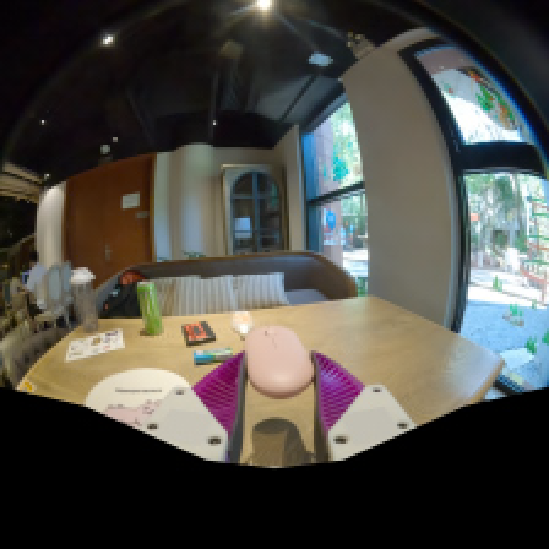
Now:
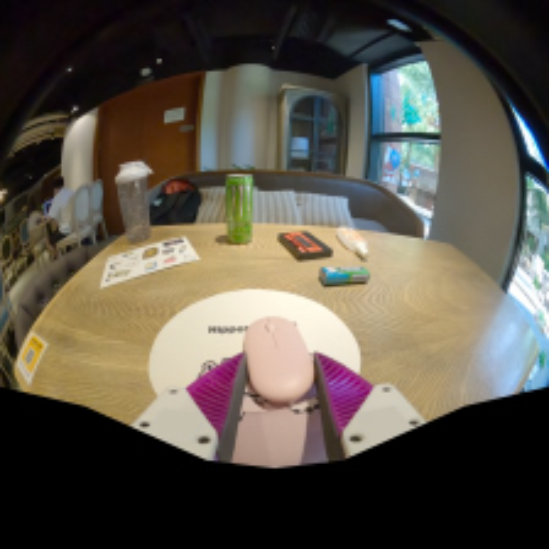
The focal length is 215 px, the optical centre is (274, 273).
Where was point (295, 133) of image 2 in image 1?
[237, 213]
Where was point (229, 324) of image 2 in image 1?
[126, 388]
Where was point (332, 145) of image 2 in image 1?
[275, 219]
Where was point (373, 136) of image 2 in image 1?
[309, 201]
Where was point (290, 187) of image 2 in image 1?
[228, 272]
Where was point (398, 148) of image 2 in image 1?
[332, 208]
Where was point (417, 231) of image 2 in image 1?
[349, 291]
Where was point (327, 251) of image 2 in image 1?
[211, 337]
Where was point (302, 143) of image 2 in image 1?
[245, 222]
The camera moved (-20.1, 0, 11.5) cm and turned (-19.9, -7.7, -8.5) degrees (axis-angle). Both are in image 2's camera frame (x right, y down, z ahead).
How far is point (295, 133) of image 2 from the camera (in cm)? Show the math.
Match in image 1: (237, 213)
Lens distortion: too large to triangulate
Depth by eye: about 213.1 cm
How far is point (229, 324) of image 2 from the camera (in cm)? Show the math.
Match in image 1: (126, 388)
Lens distortion: too large to triangulate
Depth by eye: about 25.0 cm
